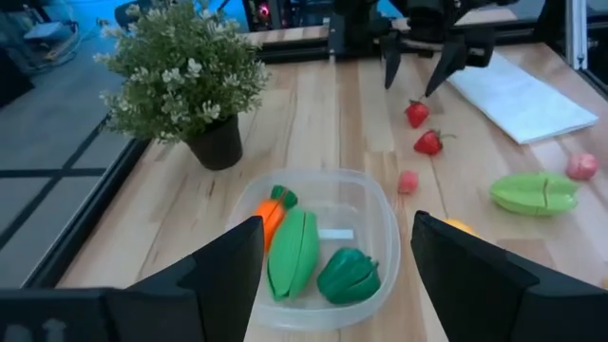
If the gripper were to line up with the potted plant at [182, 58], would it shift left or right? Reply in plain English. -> To grasp the potted plant at [182, 58], the jaws have to slide left.
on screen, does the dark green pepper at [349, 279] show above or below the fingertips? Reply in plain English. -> The dark green pepper at [349, 279] appears below the fingertips in the picture.
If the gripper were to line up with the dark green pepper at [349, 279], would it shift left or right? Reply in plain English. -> To grasp the dark green pepper at [349, 279], the jaws have to slide right.
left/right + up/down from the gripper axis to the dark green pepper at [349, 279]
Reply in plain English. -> Aligning the claw with the dark green pepper at [349, 279] in the gripper frame takes 2.6cm right and 12.4cm down.
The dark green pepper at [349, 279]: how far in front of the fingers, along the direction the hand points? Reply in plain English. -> Only counting the approach direction, the dark green pepper at [349, 279] is forward of the fingertip plane by 12.6cm.
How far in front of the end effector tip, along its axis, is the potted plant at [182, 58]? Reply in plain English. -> Along the tool axis, the potted plant at [182, 58] sits beyond the tool tip by 24.1cm.
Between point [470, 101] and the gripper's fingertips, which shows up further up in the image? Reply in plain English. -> Point [470, 101] is further up in the image.
